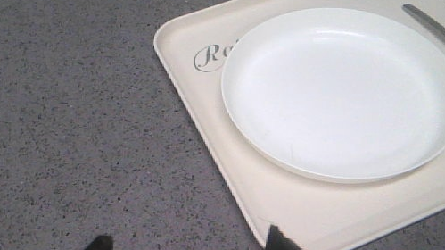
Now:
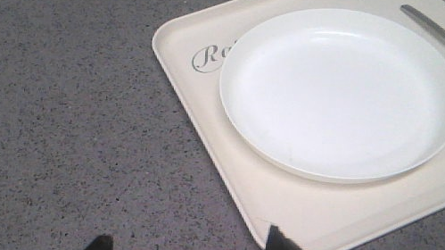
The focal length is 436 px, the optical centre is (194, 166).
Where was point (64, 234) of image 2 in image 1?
[65, 233]
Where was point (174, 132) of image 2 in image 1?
[175, 131]
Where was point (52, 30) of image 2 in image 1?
[53, 29]
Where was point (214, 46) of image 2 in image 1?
[215, 46]
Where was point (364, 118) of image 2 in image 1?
[366, 117]
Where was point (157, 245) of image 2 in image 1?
[158, 245]
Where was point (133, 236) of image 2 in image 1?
[134, 235]
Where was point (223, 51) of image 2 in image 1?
[224, 50]
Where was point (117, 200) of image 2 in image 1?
[118, 199]
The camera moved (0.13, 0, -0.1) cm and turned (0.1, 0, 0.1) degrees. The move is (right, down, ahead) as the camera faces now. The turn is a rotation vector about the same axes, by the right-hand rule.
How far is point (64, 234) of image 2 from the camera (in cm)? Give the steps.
Same point in image 1: (65, 233)
Lens distortion: small
Corrected for the turn = (65, 233) rotated by (-0.1, 0, -0.1) degrees = (65, 234)
Parallax in x = 65 - 64 = 1 px, too small to triangulate
Depth ≈ 31.0 cm
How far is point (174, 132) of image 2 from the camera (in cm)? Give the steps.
Same point in image 1: (175, 131)
Lens distortion: small
Corrected for the turn = (175, 131) rotated by (-0.1, 0, -0.1) degrees = (175, 132)
Parallax in x = 175 - 174 = 1 px, too small to triangulate
Depth ≈ 35.7 cm
